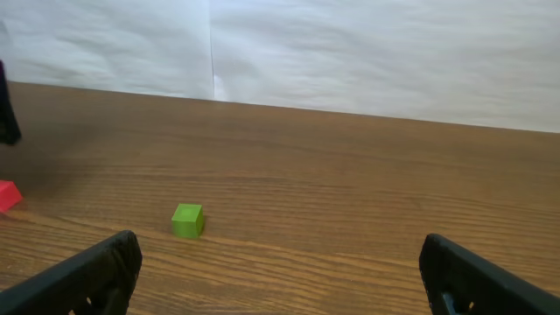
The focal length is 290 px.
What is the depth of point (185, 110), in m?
0.595
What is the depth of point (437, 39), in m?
0.526
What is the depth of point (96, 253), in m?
0.080
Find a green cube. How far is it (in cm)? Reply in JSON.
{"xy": [188, 220], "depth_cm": 30.6}
